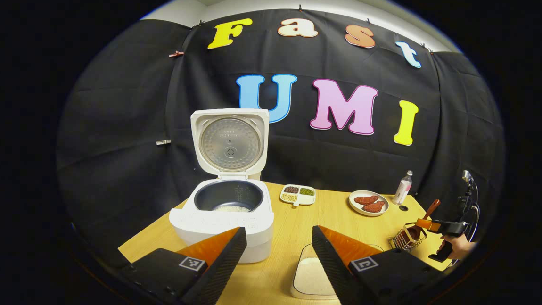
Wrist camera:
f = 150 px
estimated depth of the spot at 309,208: 568 mm
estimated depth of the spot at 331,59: 614 mm
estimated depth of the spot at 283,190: 699 mm
